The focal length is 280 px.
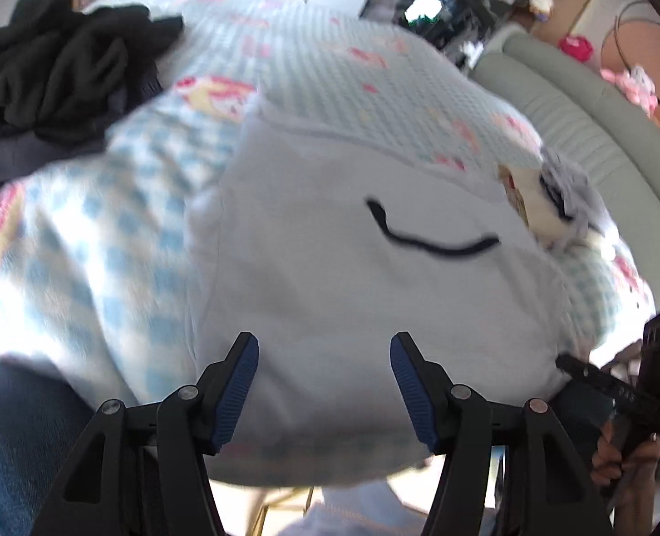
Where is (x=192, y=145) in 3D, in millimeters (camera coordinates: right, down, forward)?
(-120, -108, 210)

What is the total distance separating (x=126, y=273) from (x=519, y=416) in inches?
7.46

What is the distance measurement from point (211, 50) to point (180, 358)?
539 millimetres

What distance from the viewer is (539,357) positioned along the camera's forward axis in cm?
22.8

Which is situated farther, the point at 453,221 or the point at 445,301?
the point at 453,221

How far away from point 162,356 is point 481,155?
0.628 meters

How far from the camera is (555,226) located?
0.353m

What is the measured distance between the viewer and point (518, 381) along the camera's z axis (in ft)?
0.647

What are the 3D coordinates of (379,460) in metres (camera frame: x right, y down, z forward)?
(0.036, 0.136, 0.162)

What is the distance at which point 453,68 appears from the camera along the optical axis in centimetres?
85.7

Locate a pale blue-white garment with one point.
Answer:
[337,273]

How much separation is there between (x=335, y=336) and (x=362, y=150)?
0.224 meters

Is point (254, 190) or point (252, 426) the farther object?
point (254, 190)

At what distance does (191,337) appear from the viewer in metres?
0.133

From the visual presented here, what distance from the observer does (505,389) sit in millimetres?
188

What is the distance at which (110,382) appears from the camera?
10.9 centimetres

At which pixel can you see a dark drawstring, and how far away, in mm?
[450,251], 234 mm

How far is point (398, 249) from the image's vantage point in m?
0.207

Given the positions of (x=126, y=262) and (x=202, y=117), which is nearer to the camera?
(x=126, y=262)
